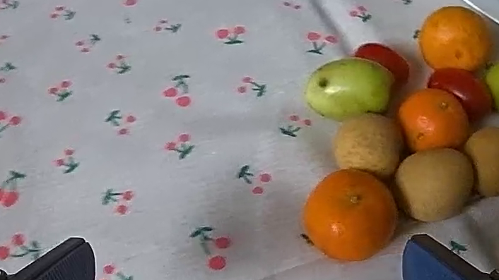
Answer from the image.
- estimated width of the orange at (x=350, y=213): 1.3 in.
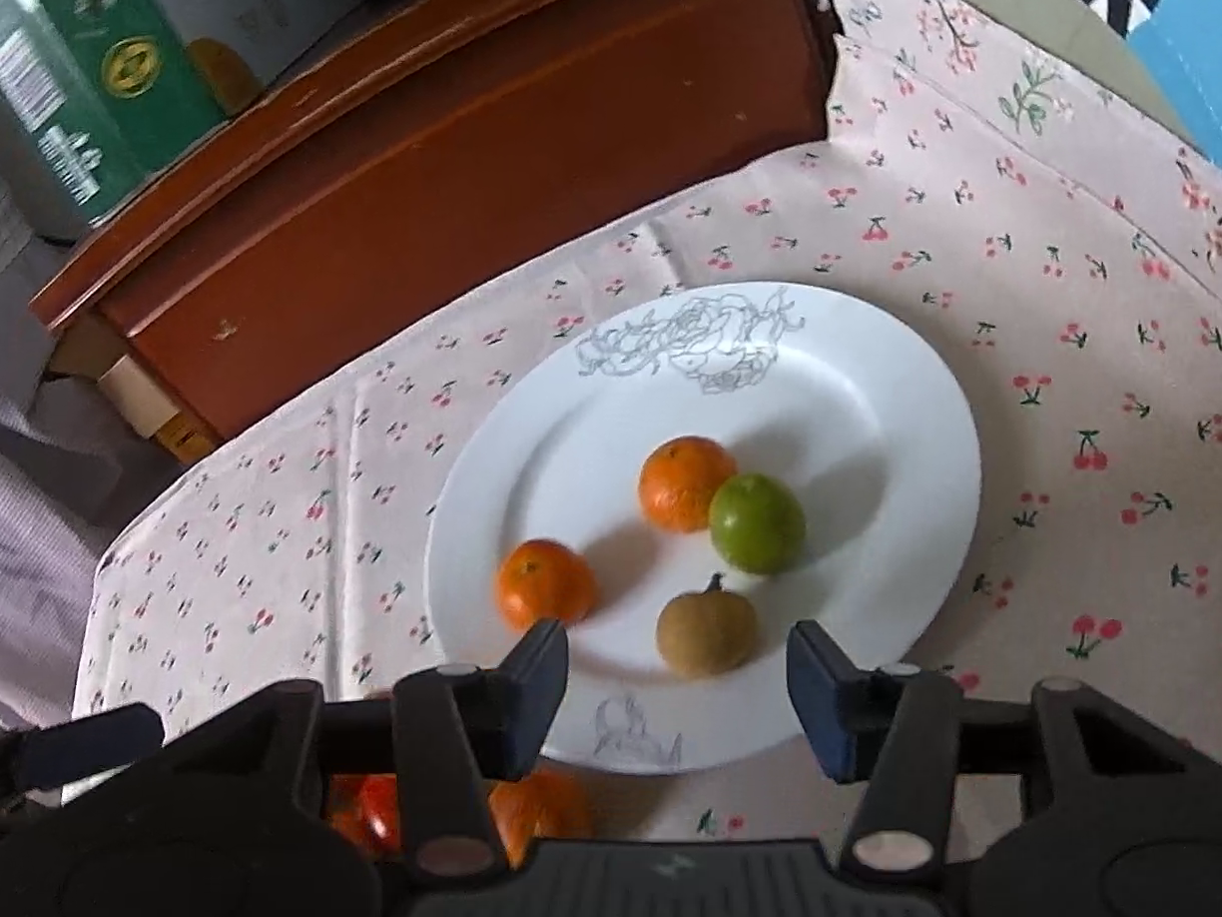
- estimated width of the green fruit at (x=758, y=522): 1.1 in.
